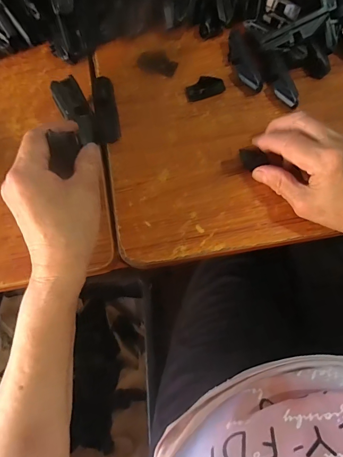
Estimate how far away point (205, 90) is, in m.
0.36
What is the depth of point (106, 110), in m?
0.35
